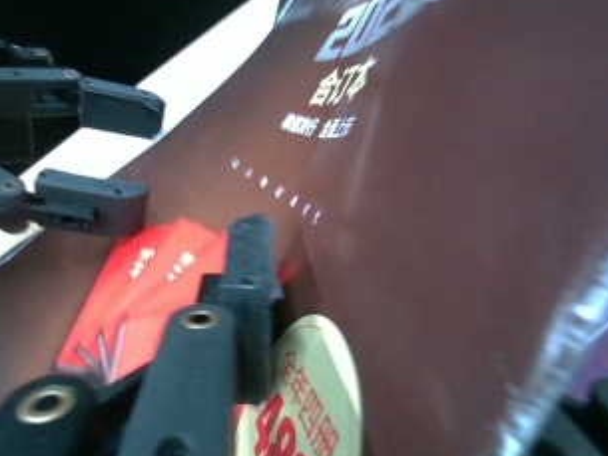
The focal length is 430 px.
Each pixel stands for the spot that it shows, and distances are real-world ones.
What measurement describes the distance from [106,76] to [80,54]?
0.09 m

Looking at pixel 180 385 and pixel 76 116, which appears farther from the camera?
pixel 76 116

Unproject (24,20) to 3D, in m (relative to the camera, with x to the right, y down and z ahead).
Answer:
(-0.670, -0.499, 0.964)

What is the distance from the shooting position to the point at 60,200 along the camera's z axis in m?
0.15

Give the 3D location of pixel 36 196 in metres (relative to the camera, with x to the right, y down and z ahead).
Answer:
(-0.096, -0.011, 0.146)

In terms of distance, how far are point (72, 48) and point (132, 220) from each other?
1.15m

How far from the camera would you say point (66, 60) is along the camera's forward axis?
1071 millimetres

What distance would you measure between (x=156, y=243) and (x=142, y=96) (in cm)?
8.0

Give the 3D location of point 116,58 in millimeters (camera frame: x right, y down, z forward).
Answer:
(-526, -476, 1158)

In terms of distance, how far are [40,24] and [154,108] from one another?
3.499 feet

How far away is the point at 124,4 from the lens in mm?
1101

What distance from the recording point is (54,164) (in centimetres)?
32.2

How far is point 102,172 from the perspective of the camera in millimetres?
292

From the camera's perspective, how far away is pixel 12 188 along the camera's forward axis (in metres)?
0.14

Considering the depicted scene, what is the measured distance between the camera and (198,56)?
0.34 meters

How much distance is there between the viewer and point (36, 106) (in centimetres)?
18.9

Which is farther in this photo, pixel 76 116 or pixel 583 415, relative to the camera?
pixel 76 116

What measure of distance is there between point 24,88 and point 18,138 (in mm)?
28

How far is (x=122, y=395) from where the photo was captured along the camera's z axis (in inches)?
2.51

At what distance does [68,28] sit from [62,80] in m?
1.07
